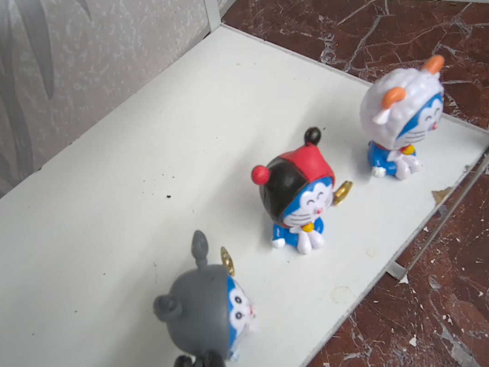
In the frame, the red-black-headed toy relative to the white-headed figurine is on the left.
the on-screen vertical direction for getting the white-headed figurine to the red-black-headed toy is down
